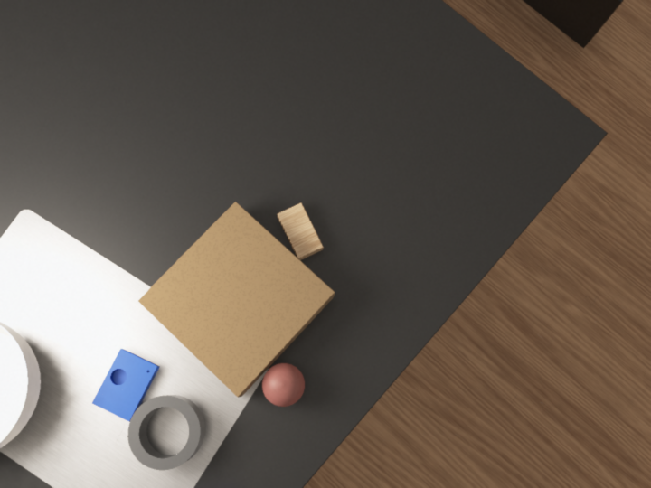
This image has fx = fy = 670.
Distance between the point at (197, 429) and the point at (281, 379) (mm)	150
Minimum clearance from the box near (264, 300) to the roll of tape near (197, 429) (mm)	59
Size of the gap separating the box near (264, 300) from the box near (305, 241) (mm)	5
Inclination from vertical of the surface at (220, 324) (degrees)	90
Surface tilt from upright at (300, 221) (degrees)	90
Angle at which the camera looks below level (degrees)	78
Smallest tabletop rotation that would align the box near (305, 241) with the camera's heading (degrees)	31
